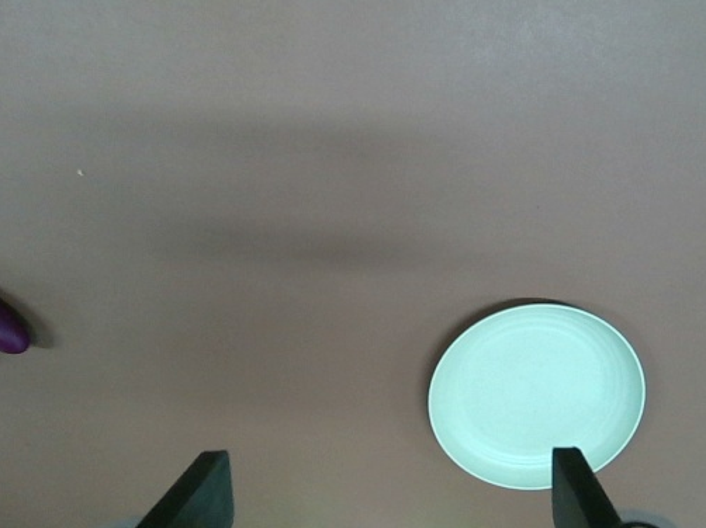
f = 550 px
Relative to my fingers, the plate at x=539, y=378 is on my right.
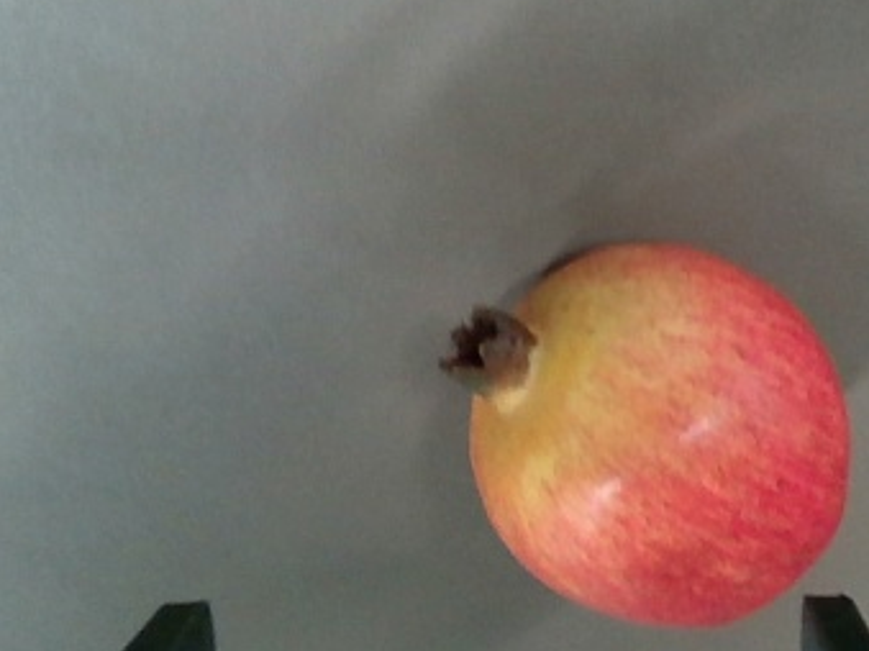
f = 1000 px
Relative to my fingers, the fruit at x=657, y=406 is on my right.
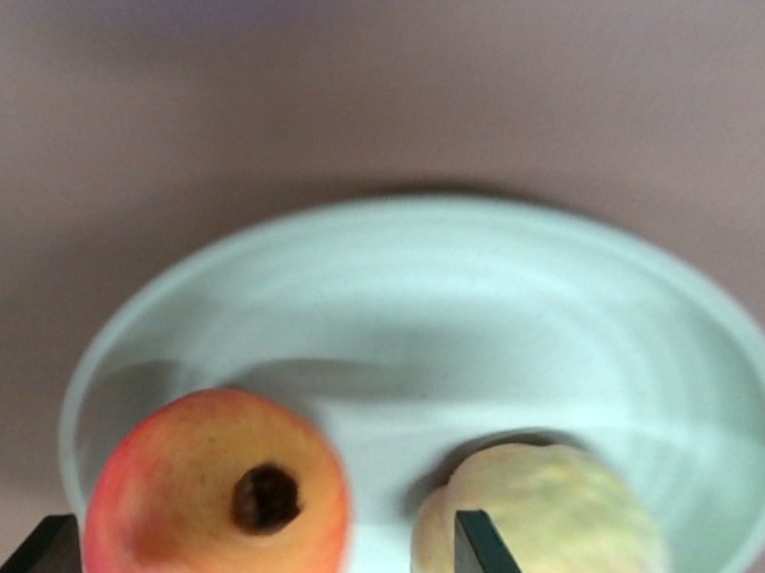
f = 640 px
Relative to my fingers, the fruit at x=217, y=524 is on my left.
